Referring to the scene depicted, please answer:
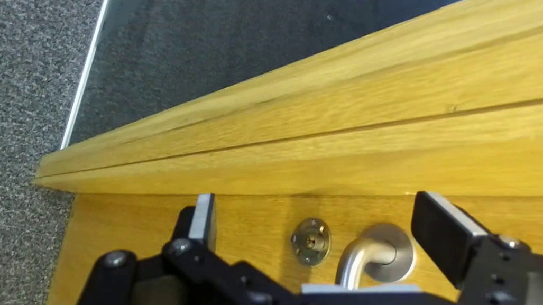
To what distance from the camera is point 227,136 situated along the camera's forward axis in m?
0.344

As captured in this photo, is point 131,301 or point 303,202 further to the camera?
point 303,202

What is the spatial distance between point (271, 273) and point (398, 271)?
0.155 meters

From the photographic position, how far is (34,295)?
1027 millimetres

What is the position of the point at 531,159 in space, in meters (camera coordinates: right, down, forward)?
(0.123, 0.003, 0.191)

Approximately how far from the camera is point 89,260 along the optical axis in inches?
34.60

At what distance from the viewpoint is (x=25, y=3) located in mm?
1077

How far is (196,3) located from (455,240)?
1435 mm

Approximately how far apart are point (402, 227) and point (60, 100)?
3.631ft

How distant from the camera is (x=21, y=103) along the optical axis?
104.6 cm

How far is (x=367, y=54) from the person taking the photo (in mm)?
248

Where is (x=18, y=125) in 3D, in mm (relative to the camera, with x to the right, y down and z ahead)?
(-705, -75, 1035)

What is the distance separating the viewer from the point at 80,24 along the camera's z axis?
1181mm

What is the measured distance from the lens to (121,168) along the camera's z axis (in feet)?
1.708

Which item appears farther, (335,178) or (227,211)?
(227,211)

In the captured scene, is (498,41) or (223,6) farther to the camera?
(223,6)

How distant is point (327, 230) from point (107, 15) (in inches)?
43.69
